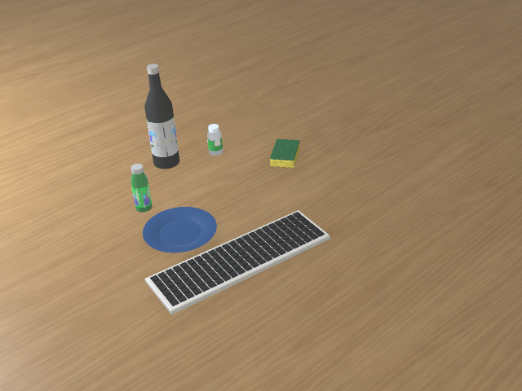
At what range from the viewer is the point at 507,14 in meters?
2.790

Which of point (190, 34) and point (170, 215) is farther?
point (190, 34)

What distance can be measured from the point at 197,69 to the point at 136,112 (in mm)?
356

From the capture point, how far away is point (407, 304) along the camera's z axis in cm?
147.0

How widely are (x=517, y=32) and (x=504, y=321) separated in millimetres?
1587

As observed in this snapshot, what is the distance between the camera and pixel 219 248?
1624 millimetres

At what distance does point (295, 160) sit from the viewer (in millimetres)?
1941

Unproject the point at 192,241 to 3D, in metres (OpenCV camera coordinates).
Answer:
(-0.169, 0.113, 1.672)

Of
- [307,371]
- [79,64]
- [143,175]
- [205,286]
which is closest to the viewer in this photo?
[307,371]

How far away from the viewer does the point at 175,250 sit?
1.633 m

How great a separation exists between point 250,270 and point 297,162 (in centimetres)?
48.9

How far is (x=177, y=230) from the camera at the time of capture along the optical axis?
1712mm

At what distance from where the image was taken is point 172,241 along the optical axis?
5.498ft

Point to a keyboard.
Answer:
(235,261)

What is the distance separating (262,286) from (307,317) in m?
0.139

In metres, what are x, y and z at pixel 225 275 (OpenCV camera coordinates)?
(-0.080, 0.182, 1.546)

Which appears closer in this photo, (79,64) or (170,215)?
(170,215)

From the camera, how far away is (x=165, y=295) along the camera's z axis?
4.930 ft
